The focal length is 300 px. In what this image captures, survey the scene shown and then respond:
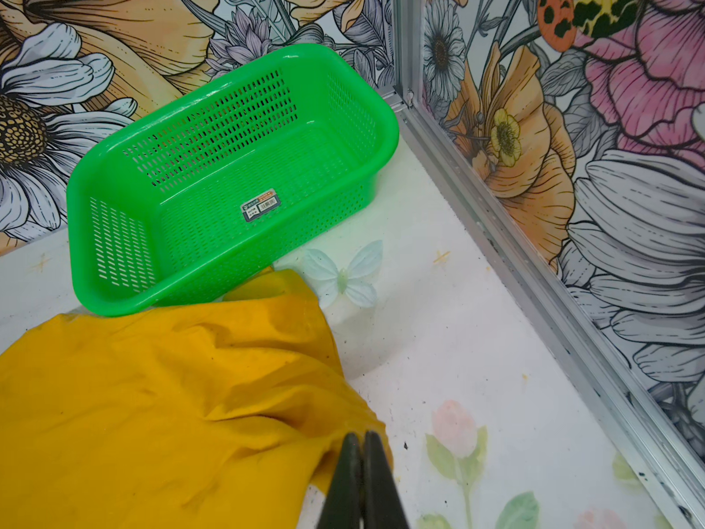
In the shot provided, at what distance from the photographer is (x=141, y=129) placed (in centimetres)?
41.3

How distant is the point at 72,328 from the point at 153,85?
31.1 centimetres

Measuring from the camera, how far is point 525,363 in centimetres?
28.6

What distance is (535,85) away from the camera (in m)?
0.302

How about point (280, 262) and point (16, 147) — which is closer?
point (280, 262)

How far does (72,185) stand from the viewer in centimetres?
37.8

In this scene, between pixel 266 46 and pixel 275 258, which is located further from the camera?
pixel 266 46

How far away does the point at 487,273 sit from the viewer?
33.4 centimetres

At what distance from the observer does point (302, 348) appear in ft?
0.958

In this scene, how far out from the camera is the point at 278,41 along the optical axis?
0.440 metres

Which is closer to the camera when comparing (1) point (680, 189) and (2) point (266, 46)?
(1) point (680, 189)

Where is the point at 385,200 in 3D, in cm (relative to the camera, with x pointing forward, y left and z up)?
(40.7, -4.6, 8.0)

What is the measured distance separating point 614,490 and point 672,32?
31.7cm

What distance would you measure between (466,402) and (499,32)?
1.193 ft

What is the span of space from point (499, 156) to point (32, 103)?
60.1cm

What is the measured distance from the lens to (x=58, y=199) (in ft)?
1.617

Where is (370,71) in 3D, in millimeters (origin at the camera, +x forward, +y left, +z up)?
(518, -32, 306)
